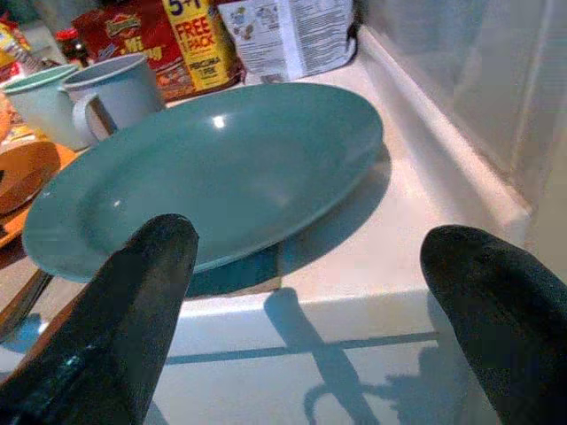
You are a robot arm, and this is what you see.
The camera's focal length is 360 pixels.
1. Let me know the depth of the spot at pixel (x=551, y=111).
10.2 cm
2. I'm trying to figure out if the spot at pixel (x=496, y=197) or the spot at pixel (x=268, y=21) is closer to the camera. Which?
the spot at pixel (x=496, y=197)
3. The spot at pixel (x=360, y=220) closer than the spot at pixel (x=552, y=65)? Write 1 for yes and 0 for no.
0
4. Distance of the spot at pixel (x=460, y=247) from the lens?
8.4 cm
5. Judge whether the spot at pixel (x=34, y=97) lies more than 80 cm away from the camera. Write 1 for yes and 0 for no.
0
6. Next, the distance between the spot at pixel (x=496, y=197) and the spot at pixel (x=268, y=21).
32.8 cm
